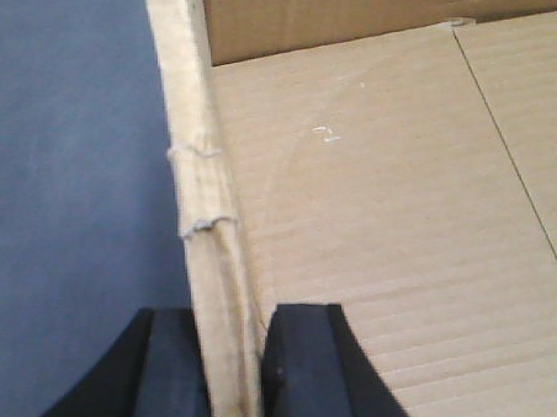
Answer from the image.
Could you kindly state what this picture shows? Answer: The picture shows dark gripper fingers positioned around the edge of a tan cardboard box, beside a dark blue surface.
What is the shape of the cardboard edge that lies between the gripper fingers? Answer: It is a long, narrow strip.
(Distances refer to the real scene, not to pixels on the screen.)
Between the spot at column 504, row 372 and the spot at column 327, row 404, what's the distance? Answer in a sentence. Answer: Between the spot at column 504, row 372 and the spot at column 327, row 404, the distance is 227 mm.
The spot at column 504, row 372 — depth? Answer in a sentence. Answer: Looking through the camera, the spot at column 504, row 372 is about 283 mm away.
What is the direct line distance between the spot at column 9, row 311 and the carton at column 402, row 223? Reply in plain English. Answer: Straight-line distance, the spot at column 9, row 311 to the carton at column 402, row 223: 341 mm.
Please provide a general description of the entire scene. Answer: The photo gives a close view of the inside of an open cardboard box, with its tan edge running down the picture. A dark blue surface lies to the left of the box. Dark gripper fingers appear at the bottom, on either side of the cardboard edge.
